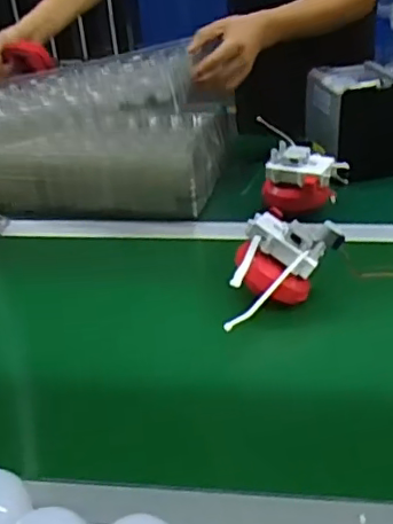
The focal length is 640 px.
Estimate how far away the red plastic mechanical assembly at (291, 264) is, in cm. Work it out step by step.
Edge pixels: (224, 329), (335, 225)
Actual span ≈ 16.5 cm
Span in pixels = √((335 − 224)² + (329 − 225)²) = 152 px
Distance = focal length × actual span ÷ span in pixels = 640 × 16.5 ÷ 152 = 69.5 cm
